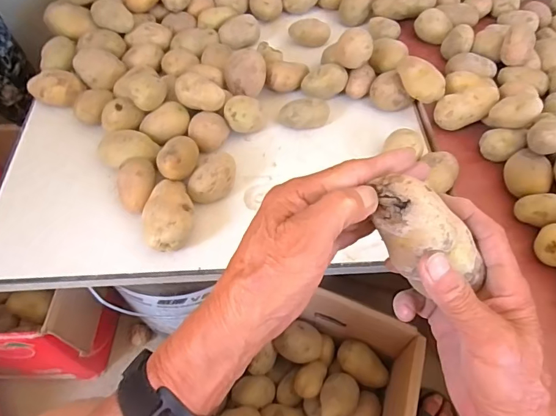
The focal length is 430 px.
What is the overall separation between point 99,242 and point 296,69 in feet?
1.24

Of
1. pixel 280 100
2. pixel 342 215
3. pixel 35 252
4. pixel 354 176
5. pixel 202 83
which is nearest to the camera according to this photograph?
pixel 342 215

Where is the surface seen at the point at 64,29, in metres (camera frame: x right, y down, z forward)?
(-0.342, -0.288, 0.712)

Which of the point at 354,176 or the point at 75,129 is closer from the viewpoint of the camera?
the point at 354,176

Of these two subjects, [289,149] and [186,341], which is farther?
[289,149]

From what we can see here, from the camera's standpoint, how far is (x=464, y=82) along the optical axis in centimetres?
63.3

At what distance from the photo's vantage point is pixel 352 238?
12.72 inches

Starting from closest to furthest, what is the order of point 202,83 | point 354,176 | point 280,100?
point 354,176, point 202,83, point 280,100

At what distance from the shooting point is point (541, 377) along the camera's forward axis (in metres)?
0.26

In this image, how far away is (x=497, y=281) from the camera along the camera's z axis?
28.7 centimetres

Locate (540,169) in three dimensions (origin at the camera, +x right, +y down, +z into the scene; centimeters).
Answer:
(33.6, -5.0, 53.3)

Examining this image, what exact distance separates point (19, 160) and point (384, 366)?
632 millimetres

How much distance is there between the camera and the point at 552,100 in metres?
0.62

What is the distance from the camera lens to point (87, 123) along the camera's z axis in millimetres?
615

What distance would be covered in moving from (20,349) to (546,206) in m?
0.75

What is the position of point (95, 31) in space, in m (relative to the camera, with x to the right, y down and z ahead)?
(-0.284, -0.276, 0.687)

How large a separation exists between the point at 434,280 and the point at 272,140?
0.41 m

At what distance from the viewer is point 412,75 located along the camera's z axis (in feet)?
2.01

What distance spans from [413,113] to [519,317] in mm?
444

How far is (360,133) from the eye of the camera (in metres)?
0.64

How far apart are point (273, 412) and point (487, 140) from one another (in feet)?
1.74

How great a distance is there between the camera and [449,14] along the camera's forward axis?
0.74m

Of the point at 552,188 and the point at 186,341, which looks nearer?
the point at 186,341
